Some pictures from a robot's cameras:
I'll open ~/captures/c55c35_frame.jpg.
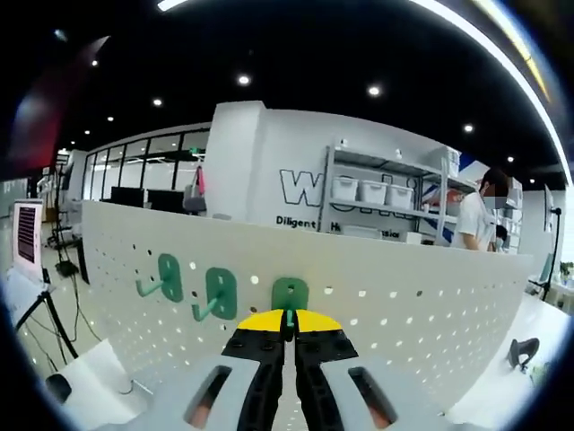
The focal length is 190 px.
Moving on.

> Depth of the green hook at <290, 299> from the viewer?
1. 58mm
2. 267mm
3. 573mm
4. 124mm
4. 124mm
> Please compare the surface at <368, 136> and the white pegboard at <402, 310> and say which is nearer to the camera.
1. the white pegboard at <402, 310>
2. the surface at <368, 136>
1. the white pegboard at <402, 310>
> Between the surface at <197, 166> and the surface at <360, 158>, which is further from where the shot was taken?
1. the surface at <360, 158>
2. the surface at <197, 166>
2. the surface at <197, 166>
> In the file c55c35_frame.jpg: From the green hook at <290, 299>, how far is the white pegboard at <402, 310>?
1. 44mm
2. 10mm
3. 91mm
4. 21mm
3. 91mm
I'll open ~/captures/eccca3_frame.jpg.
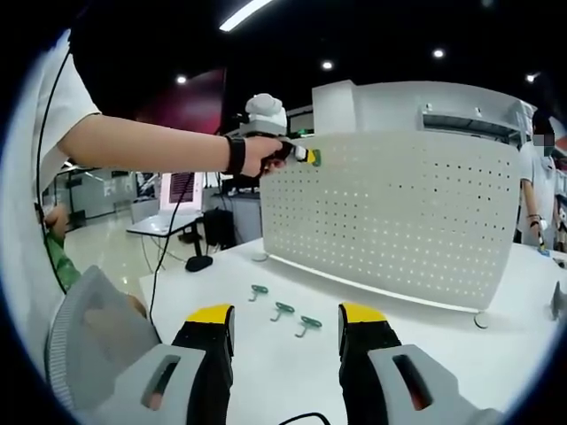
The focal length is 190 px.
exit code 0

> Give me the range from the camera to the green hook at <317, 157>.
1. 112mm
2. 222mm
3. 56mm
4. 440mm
4. 440mm
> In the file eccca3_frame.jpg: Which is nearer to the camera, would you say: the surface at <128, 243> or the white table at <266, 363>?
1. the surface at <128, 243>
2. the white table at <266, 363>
2. the white table at <266, 363>
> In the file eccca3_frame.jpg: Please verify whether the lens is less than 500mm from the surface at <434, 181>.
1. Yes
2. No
1. Yes
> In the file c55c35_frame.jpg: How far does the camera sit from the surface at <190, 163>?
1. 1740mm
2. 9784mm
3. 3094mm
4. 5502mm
3. 3094mm
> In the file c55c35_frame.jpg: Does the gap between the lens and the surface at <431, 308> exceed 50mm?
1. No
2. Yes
2. Yes
